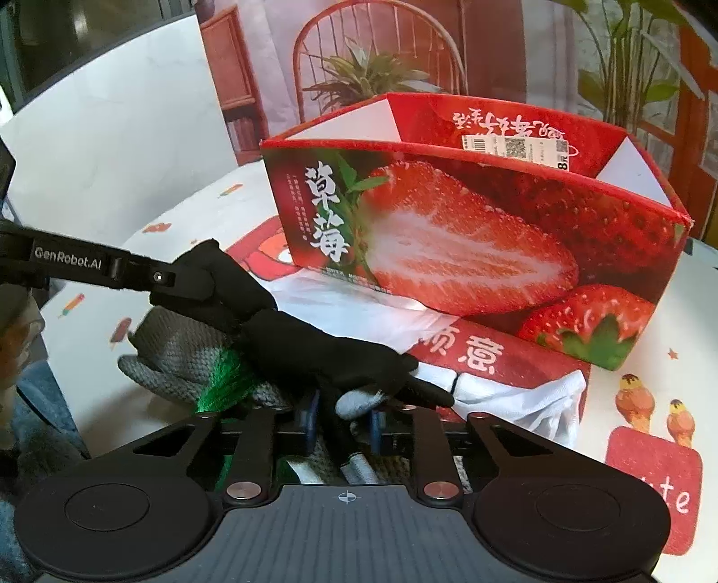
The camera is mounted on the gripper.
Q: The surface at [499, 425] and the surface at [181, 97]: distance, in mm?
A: Looks like 1275 millimeters.
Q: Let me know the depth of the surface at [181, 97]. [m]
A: Roughly 0.884 meters.
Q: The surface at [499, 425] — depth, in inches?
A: 3.2 inches.
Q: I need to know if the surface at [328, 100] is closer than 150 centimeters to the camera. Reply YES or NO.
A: YES.
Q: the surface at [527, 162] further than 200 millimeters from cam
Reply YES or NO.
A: NO.
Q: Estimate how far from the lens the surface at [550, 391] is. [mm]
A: I'd say 148 millimeters.
